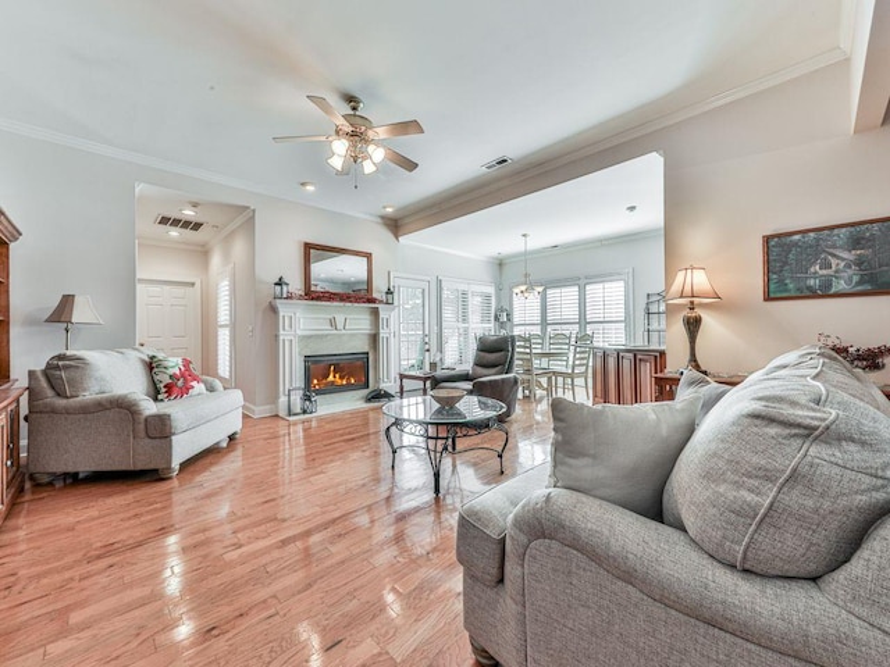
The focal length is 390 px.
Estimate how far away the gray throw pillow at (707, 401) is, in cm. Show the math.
Endpoints: (732, 386), (696, 426)
Actual size ≈ 19.0 cm
Size in pixels = √((732 - 696)² + (426 - 386)²) = 54 px
Distance = focal length · actual size / size in pixels = 390 · 19.0 / 54 = 137.2 cm
